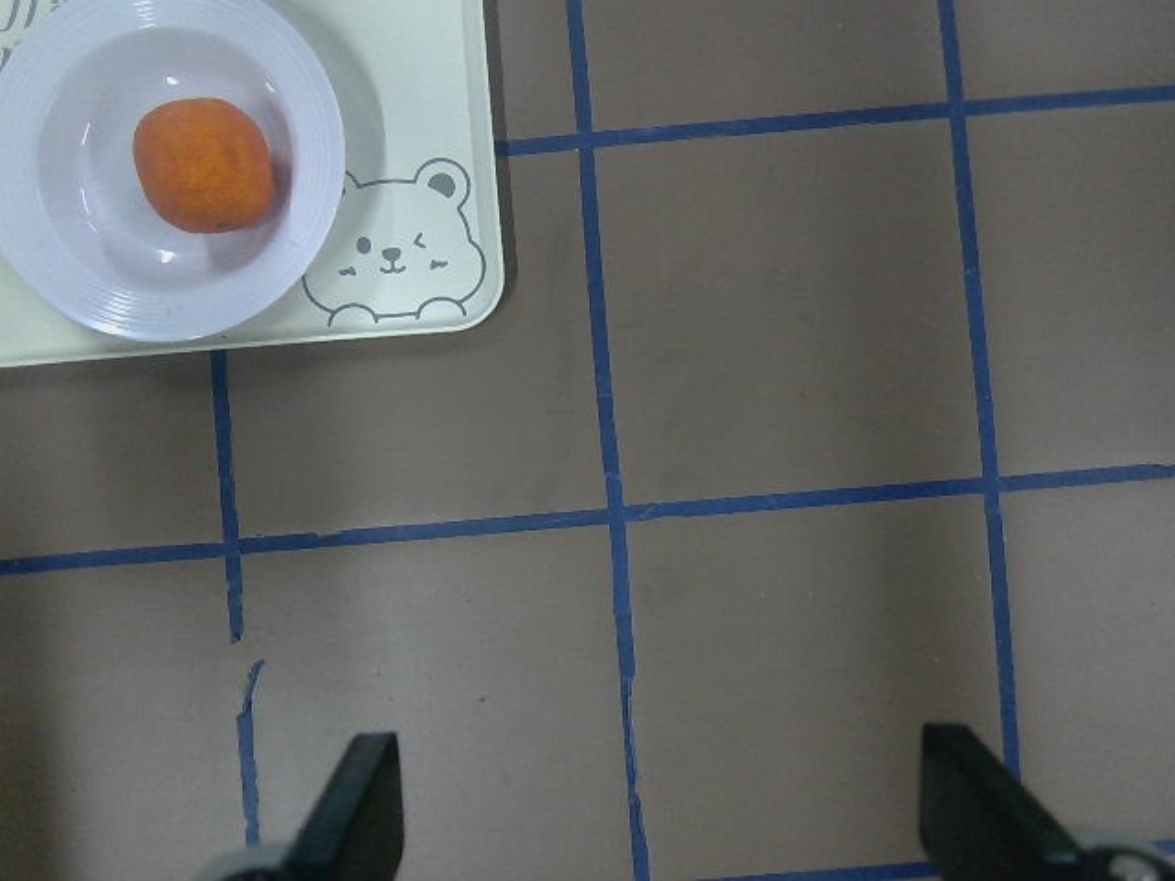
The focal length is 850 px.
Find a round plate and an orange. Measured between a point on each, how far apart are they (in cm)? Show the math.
Round plate: pixel (83, 237), depth ≈ 53.1 cm
Orange: pixel (202, 155), depth ≈ 46.9 cm
Offset in the image plane ≈ 10.9 cm
Depth offset = 53.1 - 46.9 = 6.2 cm
Distance = sqrt(offset in the image plane^2 + depth offset^2) = sqrt(10.9^2 + 6.2^2) = 12.5 cm
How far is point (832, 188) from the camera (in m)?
0.540
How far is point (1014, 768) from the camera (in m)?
0.539
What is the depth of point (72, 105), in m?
0.514
